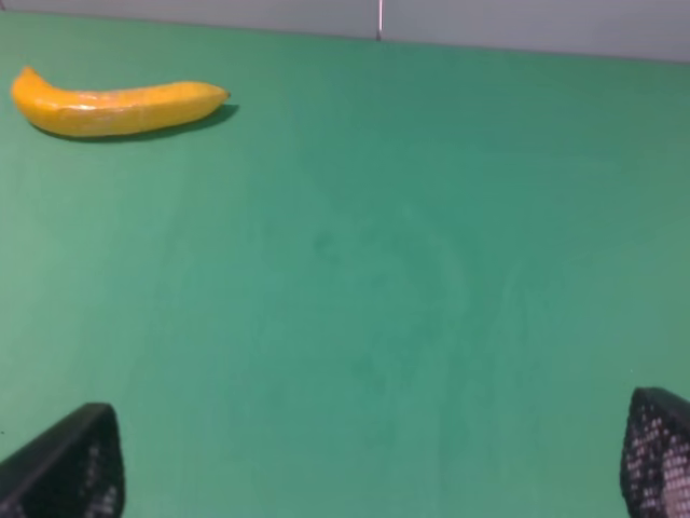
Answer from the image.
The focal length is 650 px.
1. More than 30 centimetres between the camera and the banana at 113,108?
yep
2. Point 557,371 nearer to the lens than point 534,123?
yep
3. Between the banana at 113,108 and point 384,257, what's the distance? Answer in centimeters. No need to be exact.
As the crow flies, the banana at 113,108 to point 384,257 is 26 centimetres.
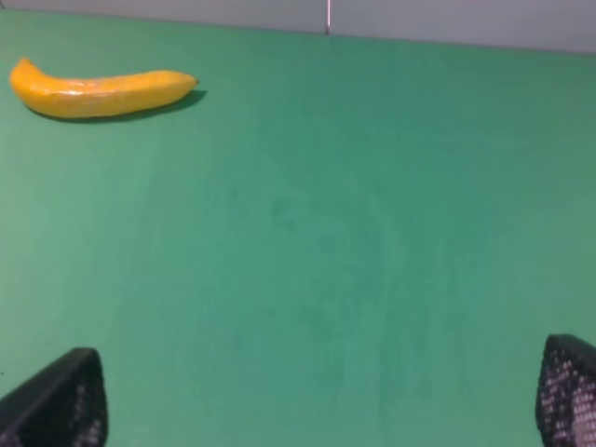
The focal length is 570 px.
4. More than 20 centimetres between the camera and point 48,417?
nope
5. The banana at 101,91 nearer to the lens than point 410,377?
nope
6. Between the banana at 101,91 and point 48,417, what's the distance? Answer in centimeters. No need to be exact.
As the crow flies, the banana at 101,91 to point 48,417 is 49 centimetres.
